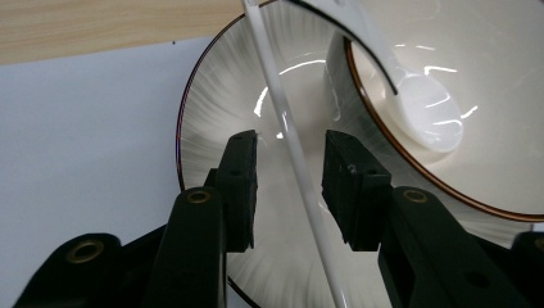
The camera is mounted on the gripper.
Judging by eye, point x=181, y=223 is 62 mm from the camera.
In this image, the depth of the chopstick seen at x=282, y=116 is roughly 155 mm.
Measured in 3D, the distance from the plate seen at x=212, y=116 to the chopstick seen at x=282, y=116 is 39 mm.
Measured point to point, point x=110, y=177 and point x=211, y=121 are 59 mm apart.
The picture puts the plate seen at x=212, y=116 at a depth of 138 mm.
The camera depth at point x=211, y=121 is 137 mm.
